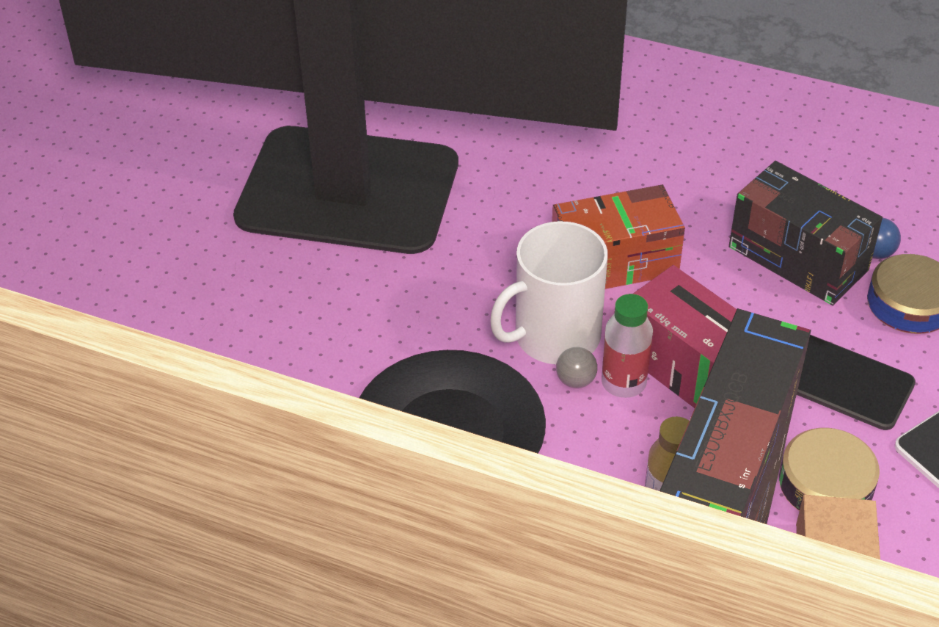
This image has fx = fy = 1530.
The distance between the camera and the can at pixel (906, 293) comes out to 1.51m.
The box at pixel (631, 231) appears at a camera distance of 1.52m.
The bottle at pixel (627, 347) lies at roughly 1.41m from the camera.
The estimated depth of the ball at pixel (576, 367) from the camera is 1.44m.
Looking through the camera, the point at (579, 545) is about 0.72m away.
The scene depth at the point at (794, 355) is 1.11m.
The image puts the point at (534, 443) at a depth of 1.41m.
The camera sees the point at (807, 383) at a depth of 1.46m.
